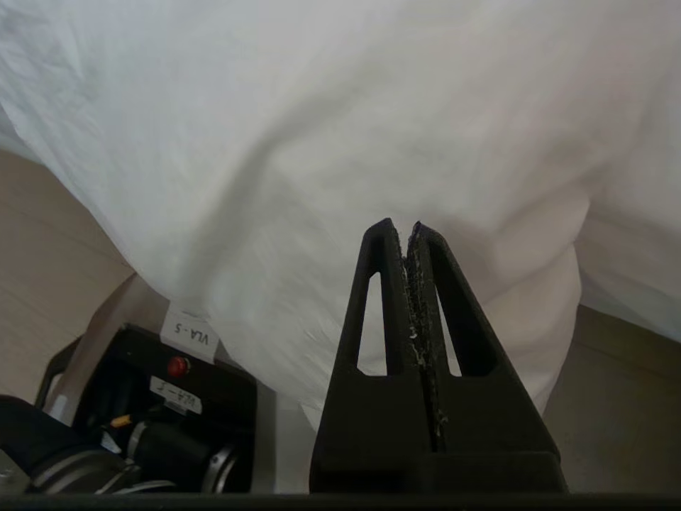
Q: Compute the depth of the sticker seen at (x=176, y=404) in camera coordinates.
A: Around 72.6 cm.
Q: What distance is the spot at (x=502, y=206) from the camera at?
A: Around 13.3 cm.
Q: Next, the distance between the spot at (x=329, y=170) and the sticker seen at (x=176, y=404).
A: Around 66.6 cm.
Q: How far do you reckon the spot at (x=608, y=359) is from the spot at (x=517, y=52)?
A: Around 62.6 cm.
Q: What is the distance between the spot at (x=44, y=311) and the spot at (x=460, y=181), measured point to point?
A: Around 141.1 cm.
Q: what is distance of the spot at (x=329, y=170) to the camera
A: Around 16.5 cm.
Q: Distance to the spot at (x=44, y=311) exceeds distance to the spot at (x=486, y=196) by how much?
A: Around 113.8 cm.
